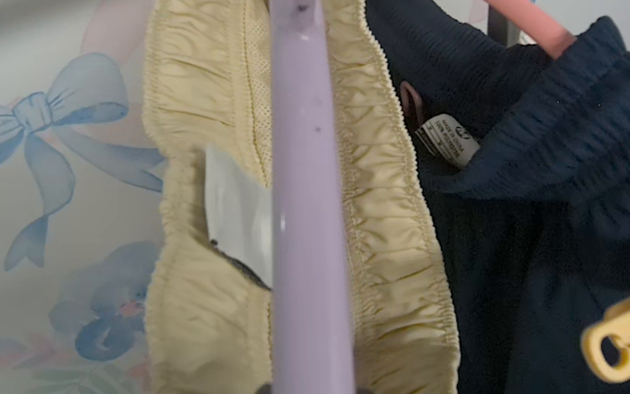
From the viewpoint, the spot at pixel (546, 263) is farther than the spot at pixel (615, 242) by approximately 38 mm.
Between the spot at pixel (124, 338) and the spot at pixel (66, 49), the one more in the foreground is the spot at pixel (66, 49).
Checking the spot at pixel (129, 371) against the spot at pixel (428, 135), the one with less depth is the spot at pixel (428, 135).
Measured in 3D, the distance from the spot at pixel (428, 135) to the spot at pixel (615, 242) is 106 mm.
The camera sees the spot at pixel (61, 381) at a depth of 580 mm.
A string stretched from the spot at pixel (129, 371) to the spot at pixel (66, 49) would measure 363 mm.
